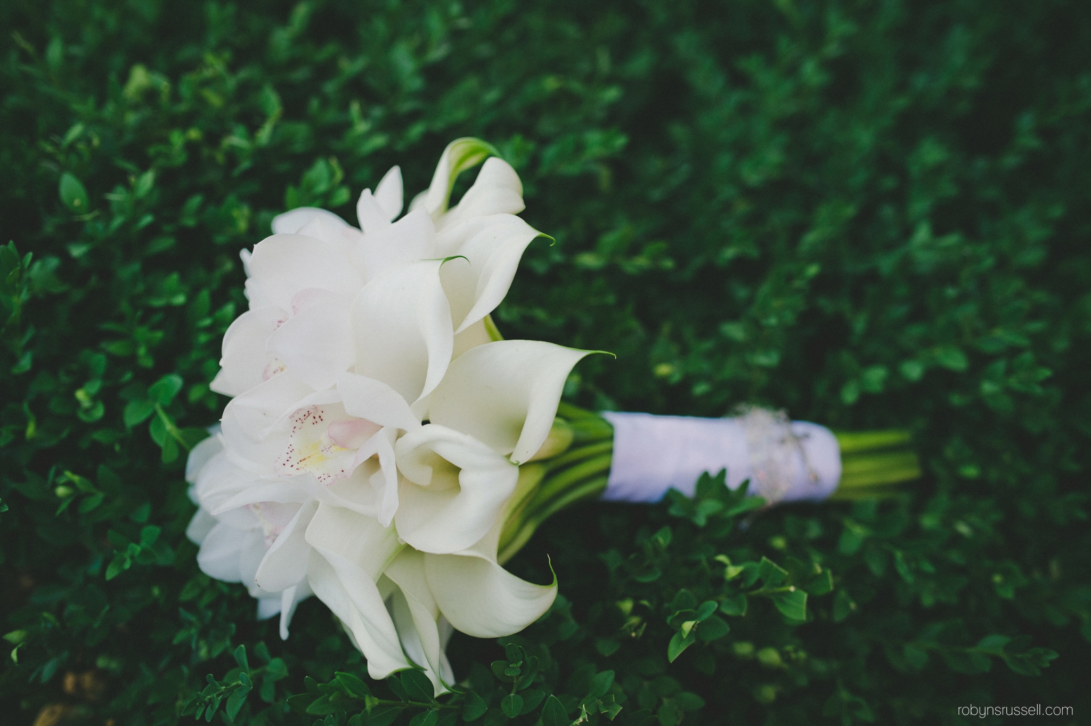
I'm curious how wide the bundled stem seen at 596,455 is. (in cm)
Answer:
about 3.6 cm
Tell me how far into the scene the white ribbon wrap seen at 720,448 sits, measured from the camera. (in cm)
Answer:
about 43.5 cm
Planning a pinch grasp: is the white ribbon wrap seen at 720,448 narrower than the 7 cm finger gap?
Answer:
yes
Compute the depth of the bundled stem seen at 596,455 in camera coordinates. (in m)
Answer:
about 0.395 m
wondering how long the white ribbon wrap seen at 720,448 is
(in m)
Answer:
about 0.128 m
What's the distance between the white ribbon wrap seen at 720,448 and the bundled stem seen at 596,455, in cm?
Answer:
about 8.2 cm
